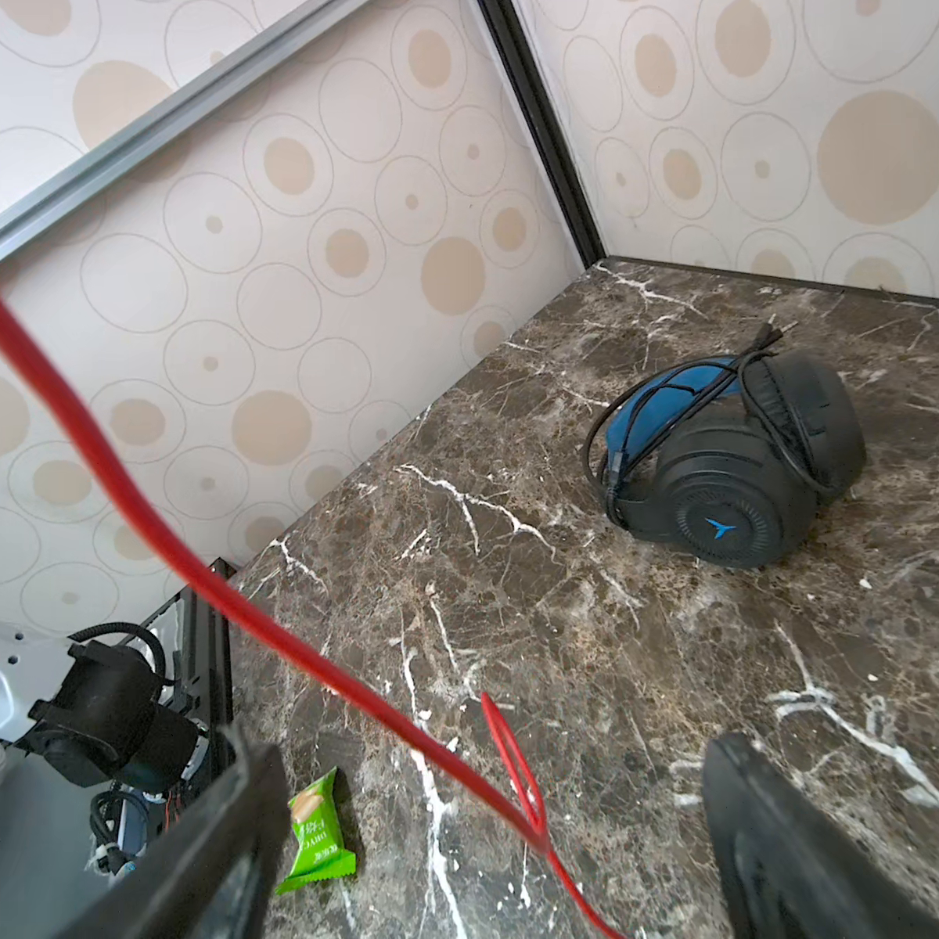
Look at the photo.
The lateral offset of the green snack packet from the gripper fingertips is 11.6 cm left.
To be in line with the black headphones, the fingertips should slide 15.6 cm right.
The remaining forward travel before the fingers are even with the black headphones is 21.4 cm.
The approach depth from the fingertips to the green snack packet is about 14.5 cm.
